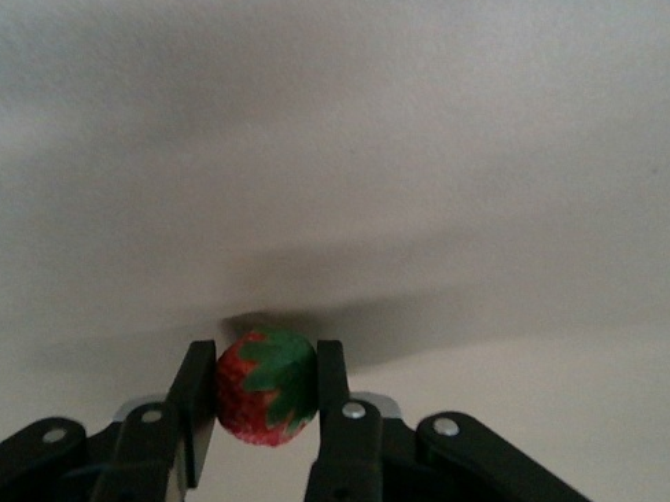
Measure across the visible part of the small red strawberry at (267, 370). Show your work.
Real span ~ 3.0 cm
Endpoints: (267, 327), (267, 445)
Span in the image = 445 - 327 = 118 px
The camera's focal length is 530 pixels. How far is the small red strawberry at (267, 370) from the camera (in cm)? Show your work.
Depth = focal length * real span / span in the image = 530 * 3.0 / 118 = 13.5 cm
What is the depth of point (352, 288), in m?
0.16
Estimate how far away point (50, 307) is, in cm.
15.7
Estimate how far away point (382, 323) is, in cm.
16.2
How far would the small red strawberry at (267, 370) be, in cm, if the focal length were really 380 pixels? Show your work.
Depth = focal length * real span / span in the image = 380 * 3.0 / 118 = 9.7 cm
